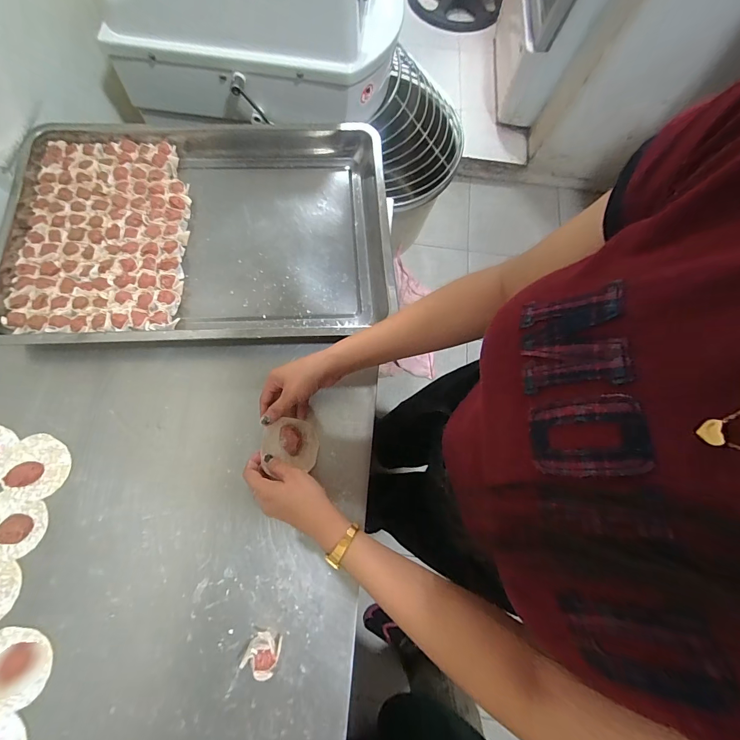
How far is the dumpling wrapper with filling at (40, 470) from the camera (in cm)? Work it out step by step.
Edges: (53, 436), (28, 496)
True size ≈ 8.6 cm
Apparent size = √((53 − 28)² + (496 − 436)²) = 65 px
Focal length ≈ 360 px
Depth = focal length × true size / apparent size = 360 × 8.6 / 65 = 47.6 cm
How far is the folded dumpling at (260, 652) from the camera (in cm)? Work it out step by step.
Edges: (275, 632), (254, 679)
True size ≈ 6.1 cm
Apparent size = √((275 − 254)² + (679 − 632)²) = 51 px
Depth = focal length × true size / apparent size = 360 × 6.1 / 51 = 43.1 cm
